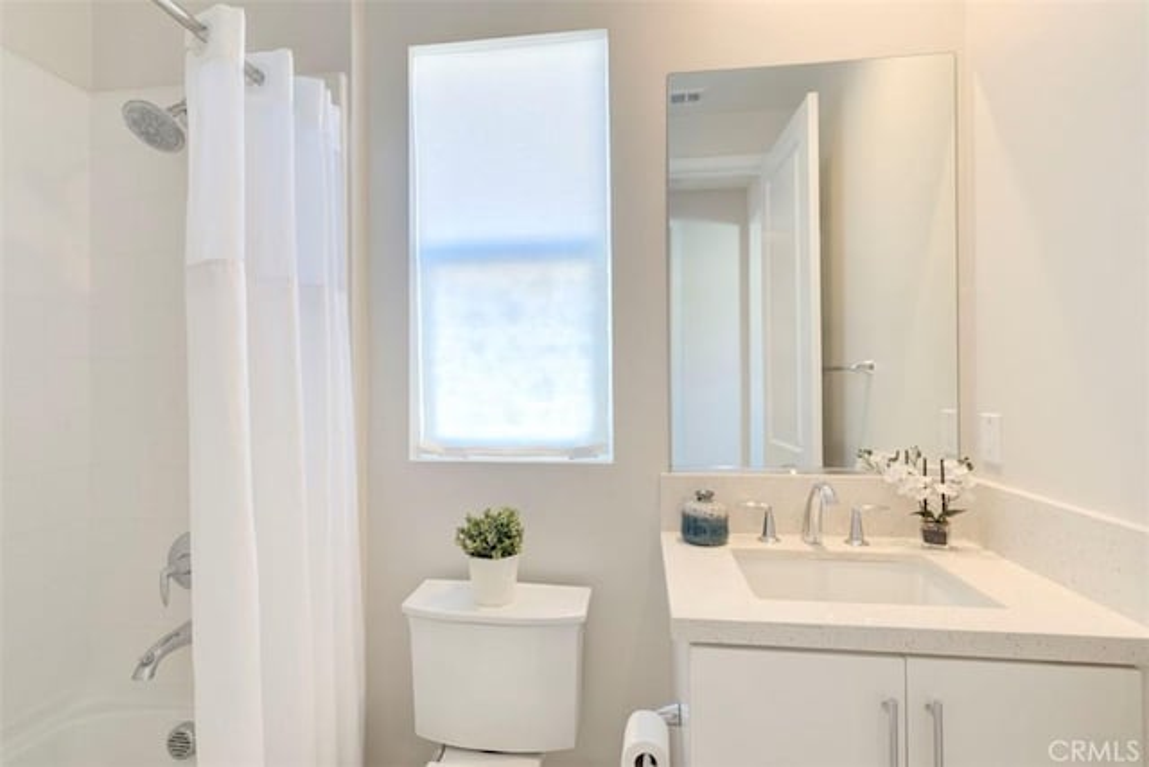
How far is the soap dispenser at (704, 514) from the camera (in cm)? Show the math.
Endpoints: (704, 489), (704, 546)
True size ~ 14.1 cm
Size in pixels = 546 - 489 = 57 px
Focal length ~ 550 px
Distance = focal length * true size / size in pixels = 550 * 14.1 / 57 = 136.1 cm
